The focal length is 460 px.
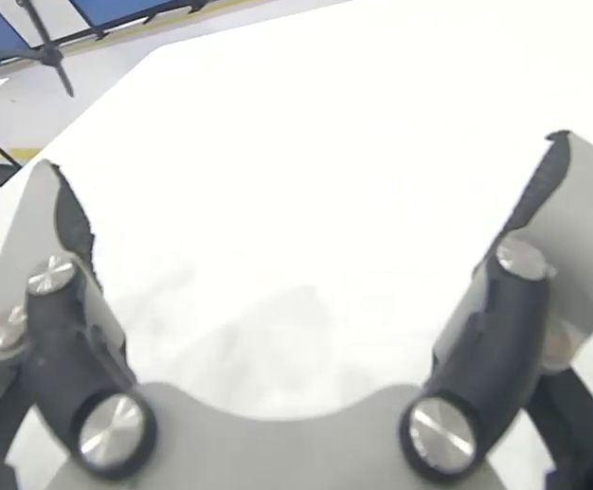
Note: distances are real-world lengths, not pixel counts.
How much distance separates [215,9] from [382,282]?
2785mm

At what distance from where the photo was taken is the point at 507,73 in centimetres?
30.8

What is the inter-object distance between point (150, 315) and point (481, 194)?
24.0 cm

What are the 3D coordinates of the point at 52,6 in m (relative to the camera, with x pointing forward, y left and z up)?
(3.113, 2.007, 1.951)

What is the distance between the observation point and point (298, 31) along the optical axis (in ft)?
1.644

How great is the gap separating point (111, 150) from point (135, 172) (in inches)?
3.50

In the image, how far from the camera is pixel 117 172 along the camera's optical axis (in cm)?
47.7

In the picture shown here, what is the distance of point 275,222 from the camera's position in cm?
32.5

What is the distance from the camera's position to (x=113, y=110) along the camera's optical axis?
601 millimetres

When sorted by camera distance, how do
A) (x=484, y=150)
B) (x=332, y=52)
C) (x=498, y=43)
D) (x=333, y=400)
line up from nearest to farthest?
(x=333, y=400) → (x=484, y=150) → (x=498, y=43) → (x=332, y=52)

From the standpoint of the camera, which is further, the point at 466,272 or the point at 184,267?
the point at 184,267

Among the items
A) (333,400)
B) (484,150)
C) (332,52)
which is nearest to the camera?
(333,400)

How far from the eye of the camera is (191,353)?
285 millimetres

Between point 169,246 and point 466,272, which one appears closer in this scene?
point 466,272

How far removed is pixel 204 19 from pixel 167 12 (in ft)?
2.020

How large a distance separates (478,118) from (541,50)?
82mm

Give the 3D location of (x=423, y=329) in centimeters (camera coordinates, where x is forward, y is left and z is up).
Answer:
(23.0, -6.5, -3.9)

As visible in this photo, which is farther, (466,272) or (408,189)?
(408,189)

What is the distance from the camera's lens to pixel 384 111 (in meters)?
0.345

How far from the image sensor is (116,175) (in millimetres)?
474

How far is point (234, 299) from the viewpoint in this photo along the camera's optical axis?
0.975ft

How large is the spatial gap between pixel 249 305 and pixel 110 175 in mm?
287

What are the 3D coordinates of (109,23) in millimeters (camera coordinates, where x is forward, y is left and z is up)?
(3129, 1517, 1799)
